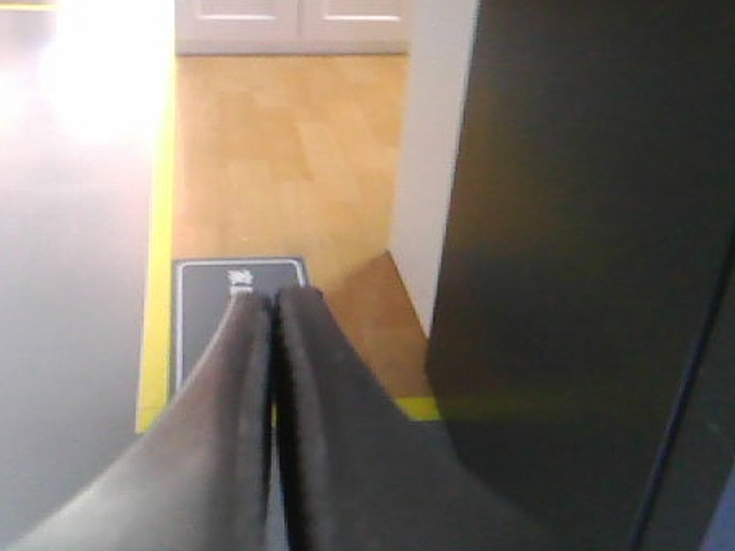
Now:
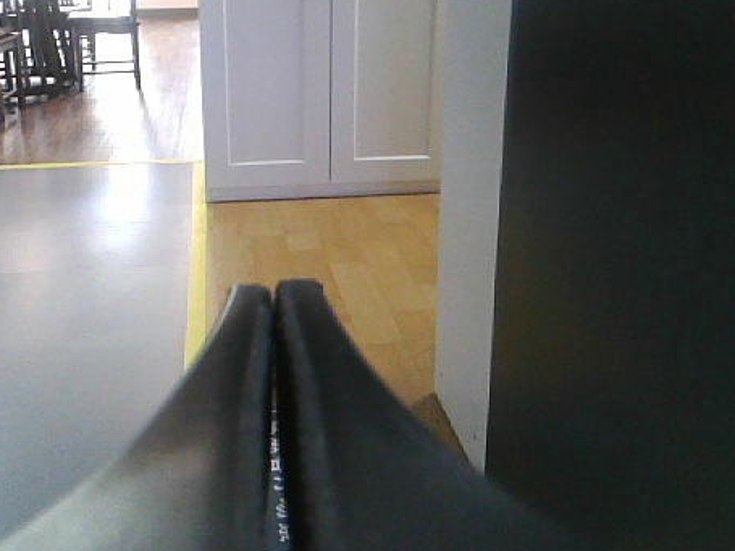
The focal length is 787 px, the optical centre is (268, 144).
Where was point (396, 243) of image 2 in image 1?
[361, 103]
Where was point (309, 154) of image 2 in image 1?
[279, 10]
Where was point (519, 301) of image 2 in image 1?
[477, 177]
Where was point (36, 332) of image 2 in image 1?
[3, 178]
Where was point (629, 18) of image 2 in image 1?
out of view
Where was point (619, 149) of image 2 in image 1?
[593, 43]
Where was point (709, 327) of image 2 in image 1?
[657, 223]
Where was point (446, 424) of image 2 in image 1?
[397, 279]
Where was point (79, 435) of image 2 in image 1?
[48, 279]
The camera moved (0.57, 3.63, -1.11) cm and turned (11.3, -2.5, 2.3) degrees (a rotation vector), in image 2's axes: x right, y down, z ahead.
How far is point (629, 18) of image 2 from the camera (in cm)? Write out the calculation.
Same point in image 1: out of view, so can't triangulate
Depth ~ 75.6 cm
